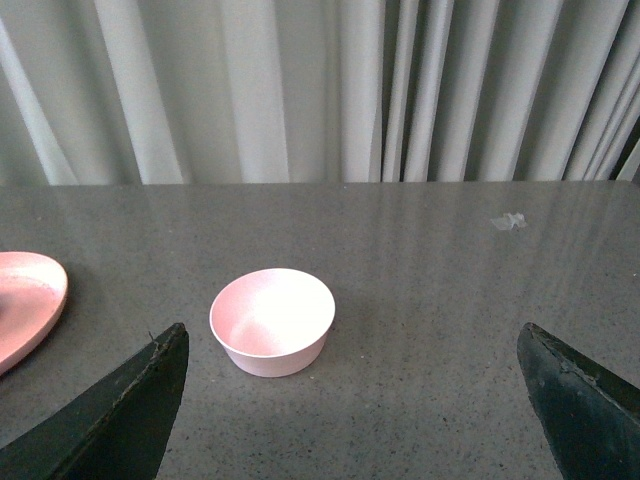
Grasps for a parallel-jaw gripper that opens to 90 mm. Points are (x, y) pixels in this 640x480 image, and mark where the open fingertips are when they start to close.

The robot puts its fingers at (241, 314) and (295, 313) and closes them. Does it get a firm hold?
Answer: No

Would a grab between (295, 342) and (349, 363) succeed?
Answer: Yes

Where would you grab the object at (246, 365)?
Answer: [[199, 333], [243, 336]]

